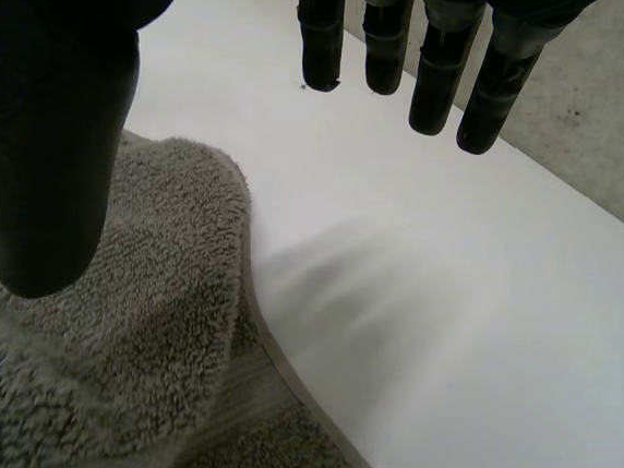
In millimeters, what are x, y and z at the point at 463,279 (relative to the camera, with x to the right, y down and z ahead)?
(136, 41, 390)

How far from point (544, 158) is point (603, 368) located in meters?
0.323

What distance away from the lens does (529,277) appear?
1.397 feet

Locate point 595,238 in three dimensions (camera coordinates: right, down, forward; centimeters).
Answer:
(33.4, 0.5, 51.1)

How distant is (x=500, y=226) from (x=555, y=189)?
15.6 cm

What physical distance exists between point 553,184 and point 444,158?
169 millimetres

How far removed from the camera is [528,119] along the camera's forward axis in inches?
23.59

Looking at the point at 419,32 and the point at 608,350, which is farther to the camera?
the point at 419,32

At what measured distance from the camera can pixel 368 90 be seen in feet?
1.823

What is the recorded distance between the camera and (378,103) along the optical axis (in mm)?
539

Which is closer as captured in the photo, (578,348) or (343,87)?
(578,348)

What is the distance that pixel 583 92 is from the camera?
1.801 feet

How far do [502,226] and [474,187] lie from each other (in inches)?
2.36

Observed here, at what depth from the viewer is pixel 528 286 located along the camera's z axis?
417 millimetres

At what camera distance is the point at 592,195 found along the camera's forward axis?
576 mm

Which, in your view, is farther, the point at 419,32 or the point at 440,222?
the point at 419,32

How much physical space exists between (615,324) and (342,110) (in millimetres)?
355

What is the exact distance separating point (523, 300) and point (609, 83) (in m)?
0.323

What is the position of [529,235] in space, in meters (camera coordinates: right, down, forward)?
(0.237, 0.001, 0.472)

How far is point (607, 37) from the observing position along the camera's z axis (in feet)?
1.698

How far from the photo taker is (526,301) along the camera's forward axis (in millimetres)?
402
